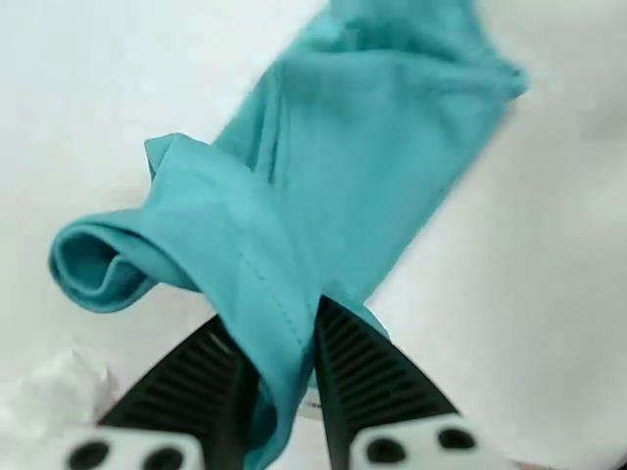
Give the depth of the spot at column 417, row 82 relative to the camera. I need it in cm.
22.1 centimetres from the camera.
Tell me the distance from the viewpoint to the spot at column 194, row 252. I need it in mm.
The depth is 113 millimetres.
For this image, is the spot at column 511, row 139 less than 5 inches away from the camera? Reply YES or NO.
NO
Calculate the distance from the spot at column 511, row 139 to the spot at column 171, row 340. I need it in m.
Close to 0.231 metres.
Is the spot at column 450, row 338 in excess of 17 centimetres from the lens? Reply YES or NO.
YES
